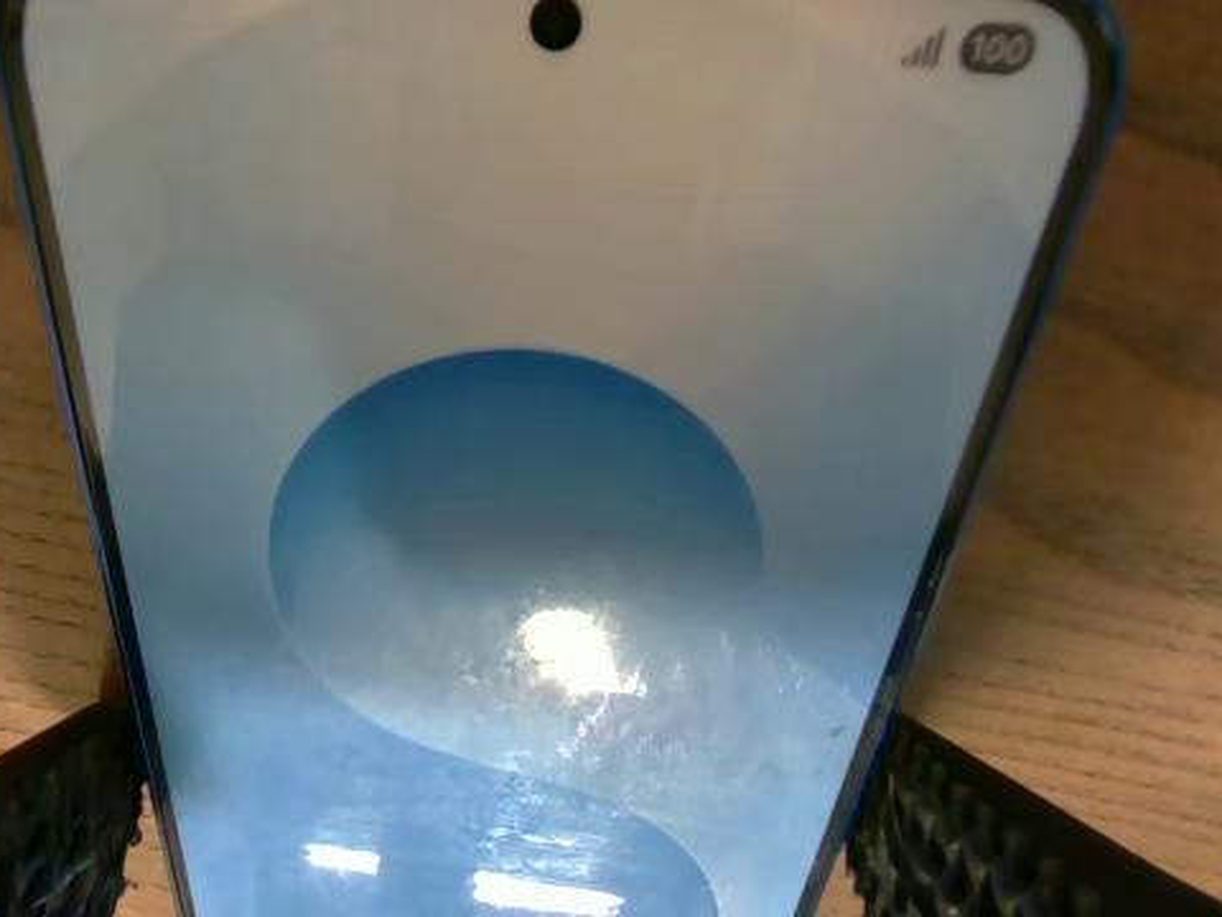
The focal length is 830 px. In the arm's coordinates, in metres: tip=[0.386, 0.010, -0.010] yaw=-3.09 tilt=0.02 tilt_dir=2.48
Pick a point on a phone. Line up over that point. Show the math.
Phone: at (548, 284)
Where the gripper would land: (492, 752)
Gap right in the picture ≈ 0.005 m
Gap up in the picture ≈ 0.057 m
Picture right, in the arm's axes = (cos(yaw), sin(yaw)) = (cos(-3.09), sin(-3.09)) = (-0.999, -0.052)
Picture up, in the arm's axes = (-sin(yaw), cos(yaw)) = (0.052, -0.999)
Move = gap right × picture right + gap up × picture up = 0.005 × (-0.999, -0.052) + 0.057 × (0.052, -0.999) = (-0.002, -0.057) m
Goal = tip + move = (0.386, 0.010) + (-0.002, -0.057) = (0.384, -0.047) m
Length of the move = √((-0.002)² + (-0.057)²) = 0.057 m
Lined up before moving (within 0.02 m)? 0.057 ≥ 0.02, so no
